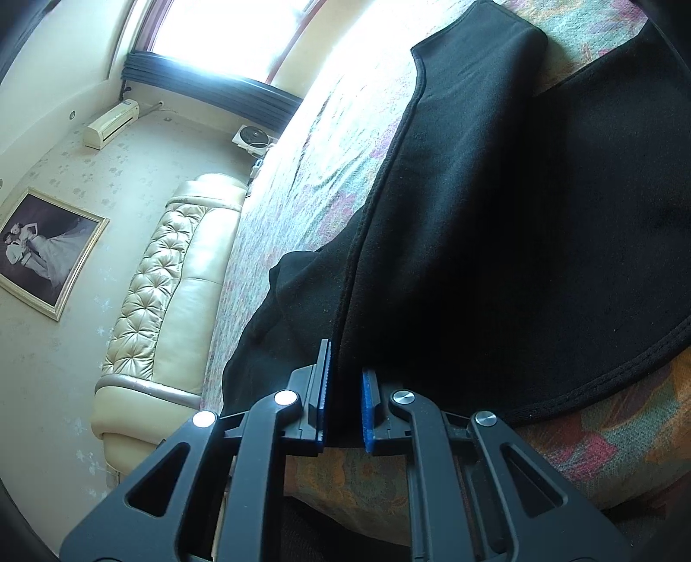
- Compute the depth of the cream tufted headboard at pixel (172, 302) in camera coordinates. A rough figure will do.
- 46 in
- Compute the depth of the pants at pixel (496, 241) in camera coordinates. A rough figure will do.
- 4 in
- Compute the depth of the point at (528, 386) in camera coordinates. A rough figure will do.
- 3 in
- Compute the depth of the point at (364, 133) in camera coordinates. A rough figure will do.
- 13 in
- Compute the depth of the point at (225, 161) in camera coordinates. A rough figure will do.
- 91 in
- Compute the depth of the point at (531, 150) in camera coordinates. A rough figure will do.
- 4 in
